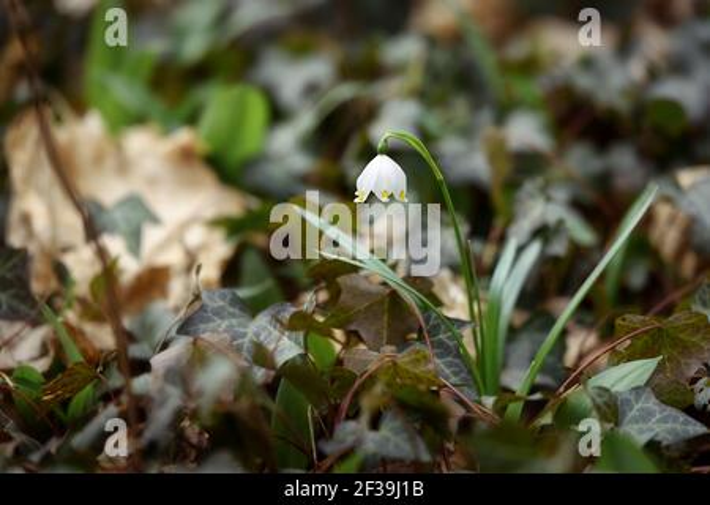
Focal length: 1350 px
Q: Could you estimate how far the variegated ivy leaf seen at 246,329 is from the camera? In cm, please. No need to be exact.
A: 57 cm
Q: Can you tell how far the ivy leaf seen at 381,439 is from the camera? In cm, please. No need to be exact.
A: 52 cm
Q: For my depth test, please say which of the thin twig seen at 600,355 and the surface at 131,182 is the farther object.
A: the surface at 131,182
Q: Find the distance between the drooping flower bell and the camera. In cm, please. No need to be exact.
A: 55 cm
Q: How far away does the green foliage seen at 582,292 sit from the point where this was shot? In cm, please. No need to be exact.
A: 58 cm
Q: Do you think the surface at 298,234 or the surface at 210,139 is closer to the camera?
A: the surface at 298,234
Q: The surface at 693,265: more than 100 cm from the lens or not? Write 1 for yes and 0 for no.
A: 0
